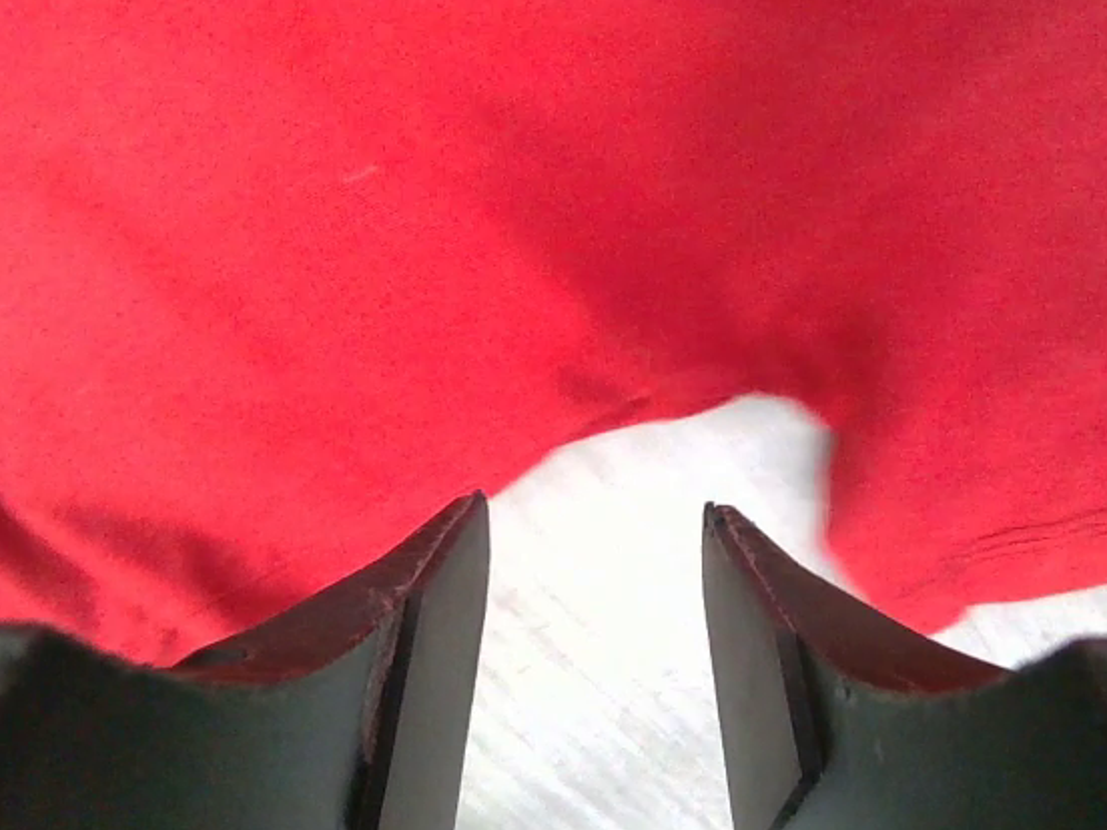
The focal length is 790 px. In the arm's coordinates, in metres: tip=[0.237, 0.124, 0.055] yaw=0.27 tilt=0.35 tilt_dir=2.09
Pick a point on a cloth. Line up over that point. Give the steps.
Cloth: at (345, 229)
Spot straight below the gripper: (611, 417)
Error right in the image ≈ -0.057 m
Error up in the image ≈ 0.043 m
Image right, in the arm's axes = (cos(yaw), sin(yaw)) = (cos(0.27), sin(0.27)) = (0.964, 0.267)
Image up, in the arm's axes = (-sin(yaw), cos(yaw)) = (-0.267, 0.964)
Move = error right × image right + error up × image up = -0.057 × (0.964, 0.267) + 0.043 × (-0.267, 0.964) = (-0.066, 0.026) m
Goal = tip + move = (0.237, 0.124) + (-0.066, 0.026) = (0.171, 0.150) m
Distance to move = √((-0.066)² + 0.026²) = 0.071 m
Already lined up (within 0.02 m)? 0.071 ≥ 0.02, so no
